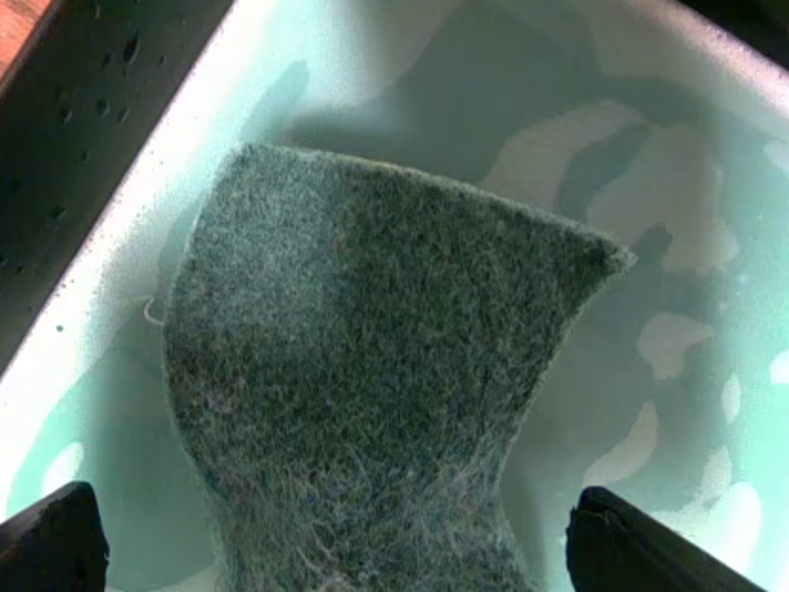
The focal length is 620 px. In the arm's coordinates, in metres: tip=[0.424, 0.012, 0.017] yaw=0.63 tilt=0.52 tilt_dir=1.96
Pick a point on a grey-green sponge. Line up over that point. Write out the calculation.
Grey-green sponge: pixel (361, 395)
Spot straight below the gripper: (330, 519)
Error right in the picture ≈ 0.004 m
Error up in the picture ≈ 0.019 m
Picture right, in the arm's axes = (cos(yaw), sin(yaw)) = (cos(0.63), sin(0.63)) = (0.808, 0.589)
Picture up, in the arm's axes = (-sin(yaw), cos(yaw)) = (-0.589, 0.808)
Move = error right × picture right + error up × picture up = 0.004 × (0.808, 0.589) + 0.019 × (-0.589, 0.808) = (-0.008, 0.018) m
Goal = tip + move = (0.424, 0.012) + (-0.008, 0.018) = (0.416, 0.030) m
Distance to move = √((-0.008)² + 0.018²) = 0.01970 m
Lined up before the move (within 0.02 m)? 0.01970 < 0.02, so yes
